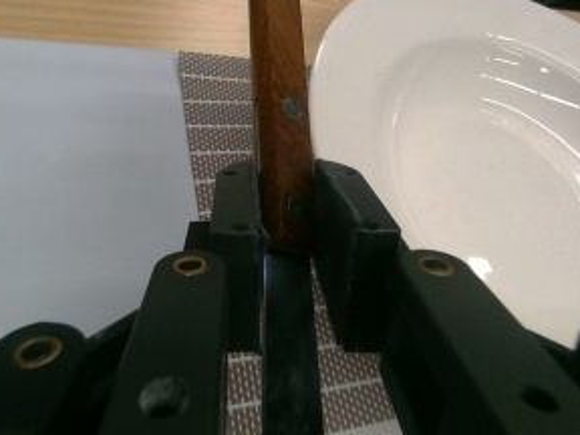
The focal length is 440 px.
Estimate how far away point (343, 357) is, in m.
0.15
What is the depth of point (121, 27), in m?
0.22
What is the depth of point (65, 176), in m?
0.15
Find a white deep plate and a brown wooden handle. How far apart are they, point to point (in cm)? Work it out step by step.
White deep plate: pixel (496, 154), depth ≈ 20.3 cm
Brown wooden handle: pixel (278, 93), depth ≈ 10.4 cm
Difference in the image plane ≈ 11.1 cm
Depth difference = 20.3 - 10.4 = 9.9 cm
Straight-line distance = sqrt(difference in the image plane^2 + depth difference^2) = sqrt(11.1^2 + 9.9^2) = 14.9 cm
